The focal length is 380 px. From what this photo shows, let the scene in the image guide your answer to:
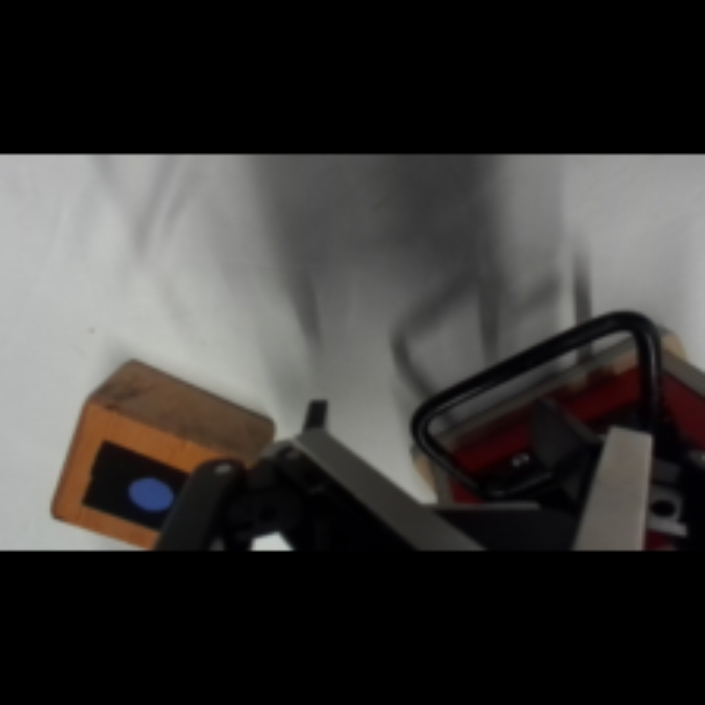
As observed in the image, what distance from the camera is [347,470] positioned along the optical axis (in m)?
0.09

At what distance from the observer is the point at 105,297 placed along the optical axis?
190 mm

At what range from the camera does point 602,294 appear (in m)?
0.19

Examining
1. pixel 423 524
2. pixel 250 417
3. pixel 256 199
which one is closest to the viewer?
pixel 423 524

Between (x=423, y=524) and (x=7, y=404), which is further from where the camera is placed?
(x=7, y=404)

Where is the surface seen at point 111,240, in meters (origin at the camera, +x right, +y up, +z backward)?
(-0.113, 0.055, -0.178)

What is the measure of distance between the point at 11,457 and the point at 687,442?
0.36 meters

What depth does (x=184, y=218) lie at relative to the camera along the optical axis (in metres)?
0.17

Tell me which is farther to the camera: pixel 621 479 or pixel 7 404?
pixel 7 404

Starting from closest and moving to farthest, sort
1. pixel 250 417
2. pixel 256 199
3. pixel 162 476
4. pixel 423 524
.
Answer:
pixel 423 524 < pixel 256 199 < pixel 162 476 < pixel 250 417

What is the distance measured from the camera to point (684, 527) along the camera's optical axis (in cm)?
9.7

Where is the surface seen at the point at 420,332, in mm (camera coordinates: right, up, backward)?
(35, 13, -200)

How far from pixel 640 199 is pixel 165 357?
244 mm

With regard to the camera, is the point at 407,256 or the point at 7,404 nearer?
the point at 407,256

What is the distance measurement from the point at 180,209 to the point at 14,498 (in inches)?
9.05

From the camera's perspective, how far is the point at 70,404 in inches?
8.59

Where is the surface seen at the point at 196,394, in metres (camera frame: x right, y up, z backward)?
(-0.086, -0.021, -0.209)

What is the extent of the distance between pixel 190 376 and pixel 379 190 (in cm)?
13.9

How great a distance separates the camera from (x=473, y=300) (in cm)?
19.2

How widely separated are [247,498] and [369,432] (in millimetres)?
134

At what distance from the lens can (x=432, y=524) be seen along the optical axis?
0.08 metres

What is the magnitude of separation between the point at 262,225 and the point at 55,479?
215 mm

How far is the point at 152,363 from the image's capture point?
0.21m
